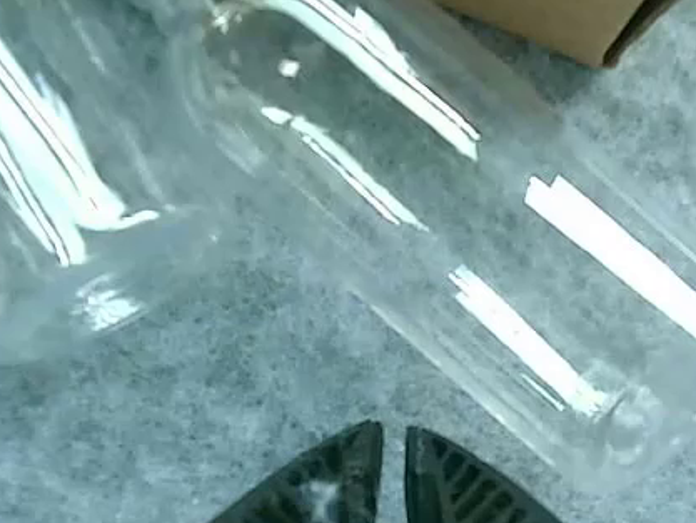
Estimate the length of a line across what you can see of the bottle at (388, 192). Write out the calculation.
True size ≈ 5.0 cm
Edges: (327, 265), (499, 62)
Size in pixels = sqrt((499 - 327)^2 + (265 - 62)^2) = 266 px
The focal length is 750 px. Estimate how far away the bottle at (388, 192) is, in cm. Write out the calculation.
Distance = focal length * true size / size in pixels = 750 * 5.0 / 266 = 14.1 cm
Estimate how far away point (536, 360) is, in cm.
13.6
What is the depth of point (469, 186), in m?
0.138
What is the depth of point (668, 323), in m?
0.140
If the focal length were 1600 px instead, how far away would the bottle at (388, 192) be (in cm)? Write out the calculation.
Distance = focal length * true size / size in pixels = 1600 * 5.0 / 266 = 30.1 cm
